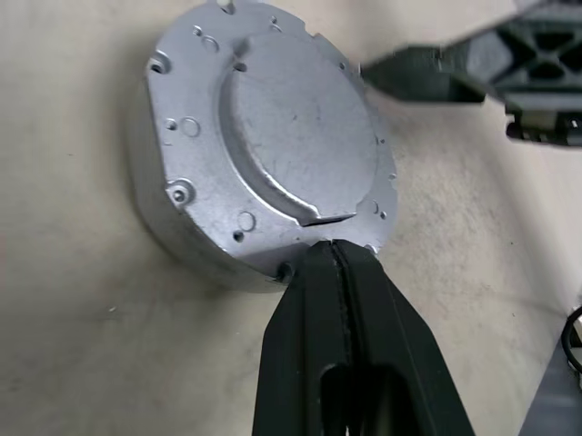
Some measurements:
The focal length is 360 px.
Prompt: How far is it from the spot at (134, 341) over to the lid located at (281, 136)? Roughly is fine.
Response: Looks like 7 cm.

Prompt: Is the distance from the camera to the spot at (317, 257) greater than the distance to the spot at (99, 85)?
Response: No

Prompt: How far back from the lens is the spot at (149, 388)? Roughly is fine.
Response: I'd say 10 cm.

